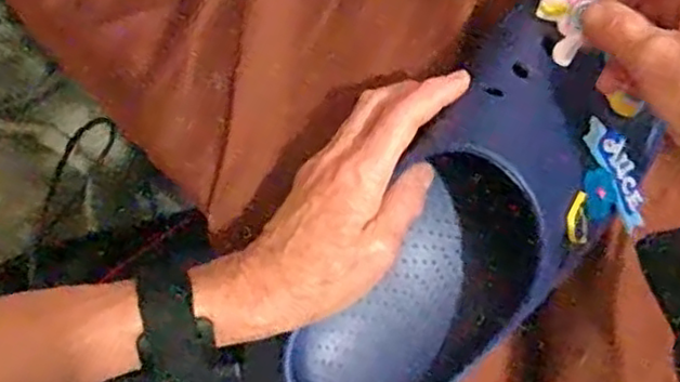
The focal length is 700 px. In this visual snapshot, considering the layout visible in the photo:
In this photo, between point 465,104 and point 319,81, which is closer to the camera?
point 465,104

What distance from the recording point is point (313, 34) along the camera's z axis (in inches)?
17.11

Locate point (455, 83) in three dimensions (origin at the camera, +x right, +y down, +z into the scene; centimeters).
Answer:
(6.0, -5.6, 36.1)

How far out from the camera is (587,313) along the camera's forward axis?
1.361 ft

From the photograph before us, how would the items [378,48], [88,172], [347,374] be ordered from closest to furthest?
[347,374] → [378,48] → [88,172]

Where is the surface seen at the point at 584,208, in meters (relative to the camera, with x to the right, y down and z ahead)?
(0.121, 0.008, 0.356)

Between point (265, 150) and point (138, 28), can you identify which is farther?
point (138, 28)

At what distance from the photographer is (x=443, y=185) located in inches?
16.29

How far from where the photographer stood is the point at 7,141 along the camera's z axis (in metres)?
0.893

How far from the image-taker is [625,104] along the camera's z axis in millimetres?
369

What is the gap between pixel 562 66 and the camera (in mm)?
370

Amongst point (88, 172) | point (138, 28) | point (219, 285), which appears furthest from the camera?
point (138, 28)

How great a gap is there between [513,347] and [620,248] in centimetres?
8.4

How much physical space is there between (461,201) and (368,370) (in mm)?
107

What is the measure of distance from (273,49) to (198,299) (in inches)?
6.63

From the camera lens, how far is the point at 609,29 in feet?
1.047

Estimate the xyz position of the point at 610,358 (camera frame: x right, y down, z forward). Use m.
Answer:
(0.155, 0.094, 0.419)

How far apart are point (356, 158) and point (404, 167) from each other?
2.5 centimetres

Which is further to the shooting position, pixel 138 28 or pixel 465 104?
pixel 138 28

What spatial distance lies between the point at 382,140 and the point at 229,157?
119mm

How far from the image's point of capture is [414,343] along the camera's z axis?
400 millimetres

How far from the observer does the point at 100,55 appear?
3.019 feet

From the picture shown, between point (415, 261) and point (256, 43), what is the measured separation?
16.4cm
